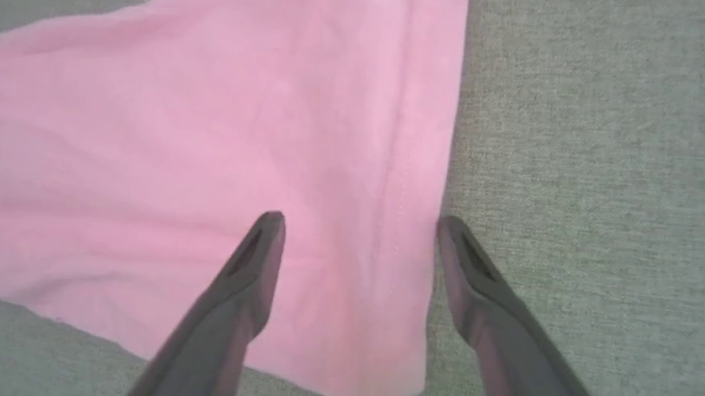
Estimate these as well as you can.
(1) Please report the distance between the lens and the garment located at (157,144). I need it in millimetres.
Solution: about 163 mm
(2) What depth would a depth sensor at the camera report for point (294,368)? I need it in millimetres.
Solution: about 141 mm
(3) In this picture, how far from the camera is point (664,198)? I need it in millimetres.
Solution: about 120 mm
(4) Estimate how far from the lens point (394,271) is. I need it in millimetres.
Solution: about 124 mm
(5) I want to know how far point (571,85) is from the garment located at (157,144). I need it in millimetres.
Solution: about 160 mm
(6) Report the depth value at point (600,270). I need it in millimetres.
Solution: about 123 mm
